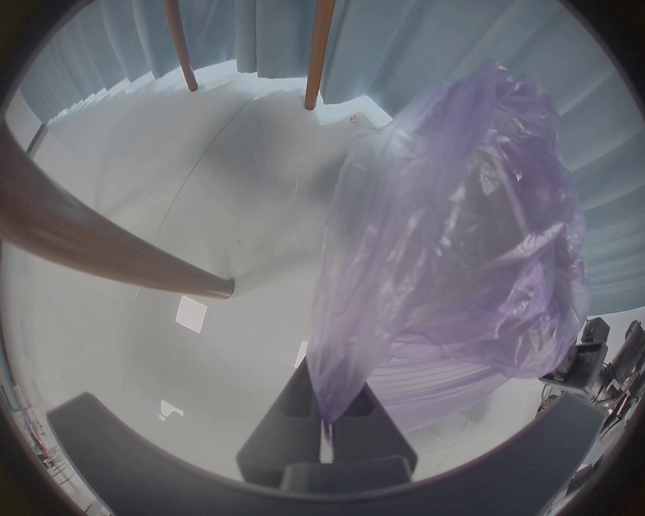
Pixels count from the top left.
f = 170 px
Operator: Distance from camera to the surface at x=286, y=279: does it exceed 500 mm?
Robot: nope
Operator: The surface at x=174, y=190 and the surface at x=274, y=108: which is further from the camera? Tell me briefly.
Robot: The surface at x=274, y=108 is further.
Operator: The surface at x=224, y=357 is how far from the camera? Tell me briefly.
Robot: Around 215 mm.
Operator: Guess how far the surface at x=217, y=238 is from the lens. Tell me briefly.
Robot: It's about 244 mm away.
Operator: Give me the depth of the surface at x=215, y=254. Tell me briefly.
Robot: 240 mm.
